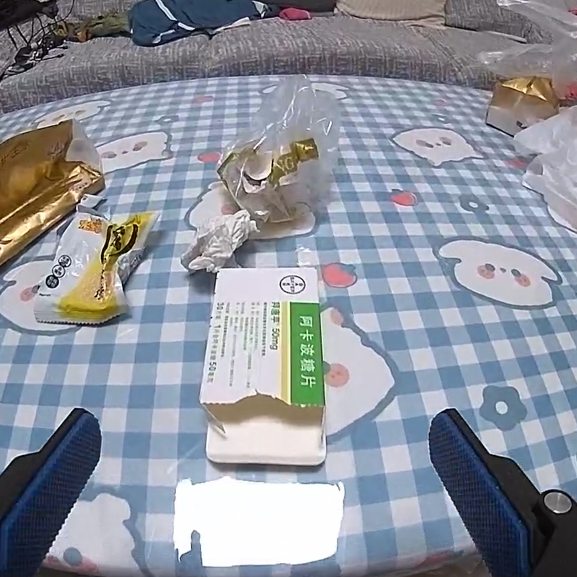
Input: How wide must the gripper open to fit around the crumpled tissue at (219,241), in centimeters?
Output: 2.5 cm
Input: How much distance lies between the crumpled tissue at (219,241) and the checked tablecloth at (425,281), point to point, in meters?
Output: 0.143 m
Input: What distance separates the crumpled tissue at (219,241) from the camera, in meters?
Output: 0.254 m
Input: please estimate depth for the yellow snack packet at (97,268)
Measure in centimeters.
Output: 27.8 cm
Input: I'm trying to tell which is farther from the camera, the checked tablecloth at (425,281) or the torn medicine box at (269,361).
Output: the checked tablecloth
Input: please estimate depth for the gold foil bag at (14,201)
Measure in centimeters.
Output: 30.9 cm
